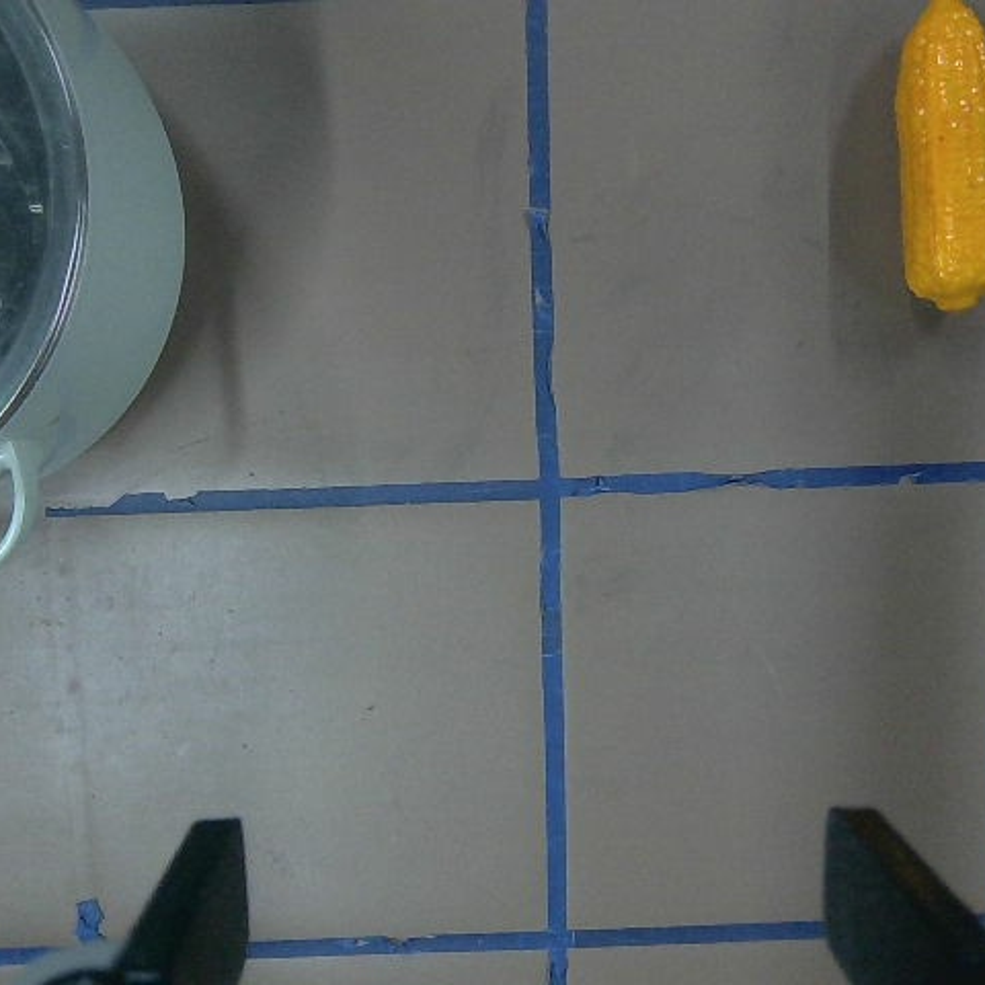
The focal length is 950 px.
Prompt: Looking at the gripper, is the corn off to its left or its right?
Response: right

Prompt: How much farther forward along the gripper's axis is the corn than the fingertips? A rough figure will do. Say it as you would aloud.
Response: twenty-seven centimetres

